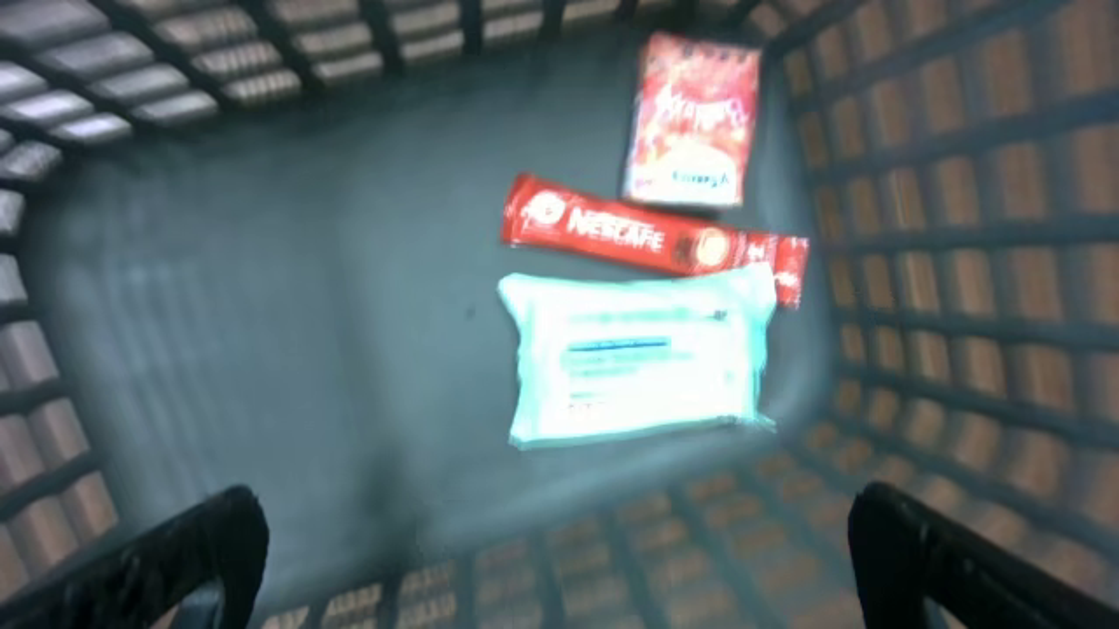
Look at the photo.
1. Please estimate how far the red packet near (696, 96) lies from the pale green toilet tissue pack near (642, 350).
123 millimeters
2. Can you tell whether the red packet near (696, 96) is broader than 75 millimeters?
no
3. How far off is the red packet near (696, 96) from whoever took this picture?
263 millimeters
